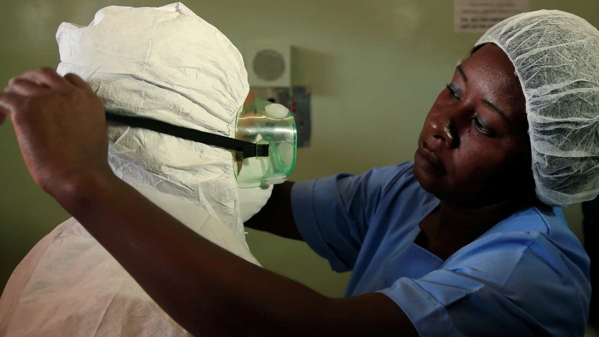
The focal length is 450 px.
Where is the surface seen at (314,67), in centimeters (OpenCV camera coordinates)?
(5, -33, 145)

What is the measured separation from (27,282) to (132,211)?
319 mm

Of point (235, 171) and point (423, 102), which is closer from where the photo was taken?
point (235, 171)

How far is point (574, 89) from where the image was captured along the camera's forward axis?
0.69 meters

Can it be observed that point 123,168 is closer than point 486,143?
Yes

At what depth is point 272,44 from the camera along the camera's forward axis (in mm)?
1402

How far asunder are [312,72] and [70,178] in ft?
3.59

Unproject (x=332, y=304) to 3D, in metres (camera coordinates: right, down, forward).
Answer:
(0.04, 0.16, 0.54)

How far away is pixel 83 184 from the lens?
45 centimetres

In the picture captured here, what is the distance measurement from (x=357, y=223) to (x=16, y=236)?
99cm

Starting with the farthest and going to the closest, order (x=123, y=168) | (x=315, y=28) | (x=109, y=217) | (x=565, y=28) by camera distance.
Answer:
(x=315, y=28) > (x=565, y=28) > (x=123, y=168) > (x=109, y=217)

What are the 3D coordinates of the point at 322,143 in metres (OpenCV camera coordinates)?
(0.08, -0.09, 1.51)

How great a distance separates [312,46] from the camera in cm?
144

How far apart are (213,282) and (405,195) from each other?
0.61 meters

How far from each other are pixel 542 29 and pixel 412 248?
17.3 inches

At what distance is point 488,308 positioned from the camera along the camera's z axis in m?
0.58

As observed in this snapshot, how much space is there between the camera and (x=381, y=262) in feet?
2.99

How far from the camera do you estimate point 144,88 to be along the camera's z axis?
57 centimetres

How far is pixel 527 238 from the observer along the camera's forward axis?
2.15 feet

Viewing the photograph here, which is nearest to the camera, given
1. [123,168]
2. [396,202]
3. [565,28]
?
[123,168]

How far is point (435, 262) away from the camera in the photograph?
2.71ft

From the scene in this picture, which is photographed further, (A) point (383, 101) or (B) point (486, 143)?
(A) point (383, 101)

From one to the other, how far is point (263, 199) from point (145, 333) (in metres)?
0.32
